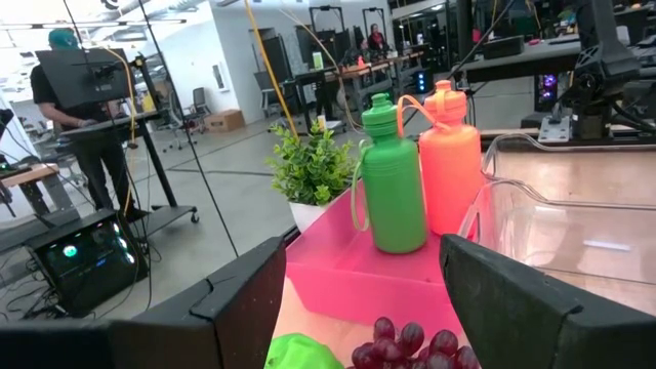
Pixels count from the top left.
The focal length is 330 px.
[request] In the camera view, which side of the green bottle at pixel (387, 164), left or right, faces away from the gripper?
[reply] Right
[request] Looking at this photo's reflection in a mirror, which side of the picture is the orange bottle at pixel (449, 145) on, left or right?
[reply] Left
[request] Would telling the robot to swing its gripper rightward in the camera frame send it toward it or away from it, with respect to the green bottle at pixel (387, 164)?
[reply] Toward it
